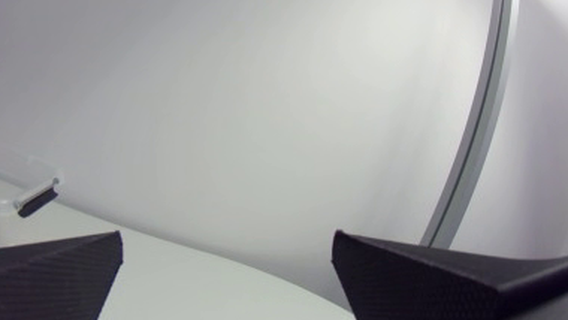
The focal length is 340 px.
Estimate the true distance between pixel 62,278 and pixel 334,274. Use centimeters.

93.2

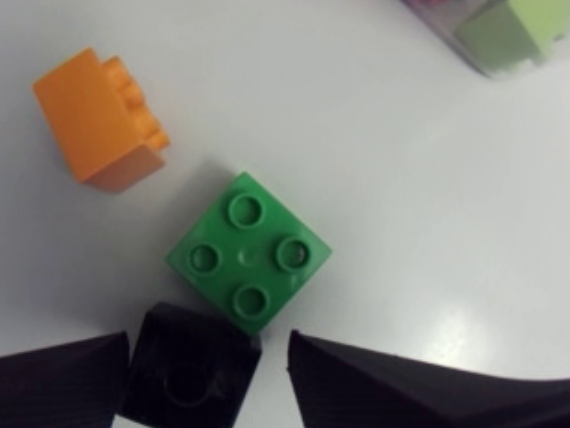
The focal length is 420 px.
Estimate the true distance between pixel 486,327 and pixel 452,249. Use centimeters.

3.1

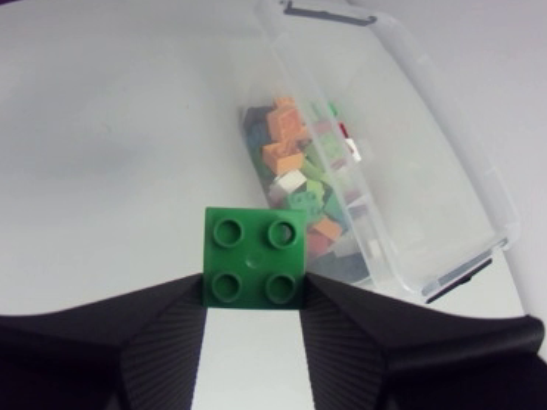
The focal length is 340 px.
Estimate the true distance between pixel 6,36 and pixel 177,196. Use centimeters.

39.2

